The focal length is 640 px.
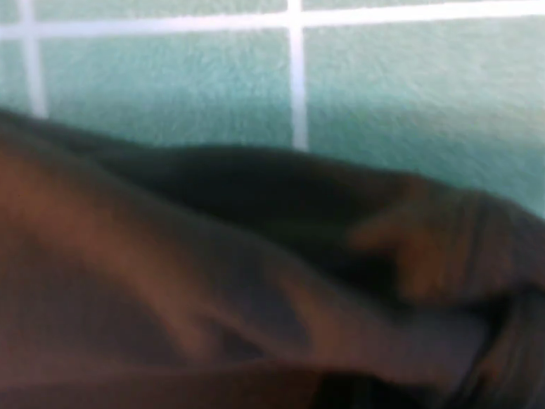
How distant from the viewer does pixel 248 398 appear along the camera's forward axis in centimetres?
11.5

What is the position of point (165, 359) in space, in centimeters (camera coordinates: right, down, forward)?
(-1.9, 2.7, 11.4)

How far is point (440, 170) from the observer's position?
0.116m

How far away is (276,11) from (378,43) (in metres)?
0.019

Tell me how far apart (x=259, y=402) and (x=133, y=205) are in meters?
0.042

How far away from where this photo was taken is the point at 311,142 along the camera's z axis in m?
0.118

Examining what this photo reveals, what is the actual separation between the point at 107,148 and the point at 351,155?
4.4 centimetres

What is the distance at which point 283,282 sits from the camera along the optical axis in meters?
0.107

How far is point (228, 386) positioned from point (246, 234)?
2.8 cm

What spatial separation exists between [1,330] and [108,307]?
2.0cm

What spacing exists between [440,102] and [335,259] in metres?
0.035

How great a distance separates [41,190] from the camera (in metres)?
0.111

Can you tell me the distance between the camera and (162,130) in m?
0.118

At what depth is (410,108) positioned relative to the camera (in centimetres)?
11.5

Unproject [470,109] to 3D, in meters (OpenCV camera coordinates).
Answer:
(0.036, -0.017, 0.114)

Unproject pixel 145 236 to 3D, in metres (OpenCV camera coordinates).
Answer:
(-0.021, 0.005, 0.109)

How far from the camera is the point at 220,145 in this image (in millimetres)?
116

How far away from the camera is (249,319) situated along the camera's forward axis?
0.107 metres
